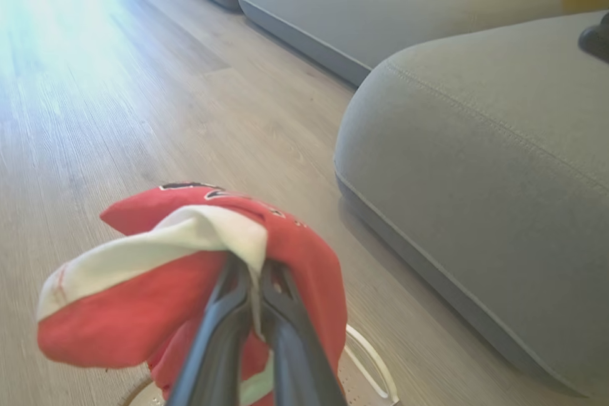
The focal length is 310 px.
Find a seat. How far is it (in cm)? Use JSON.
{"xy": [492, 156], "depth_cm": 37.4}
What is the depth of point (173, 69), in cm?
115.2
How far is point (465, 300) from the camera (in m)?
0.479
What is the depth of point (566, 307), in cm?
34.5
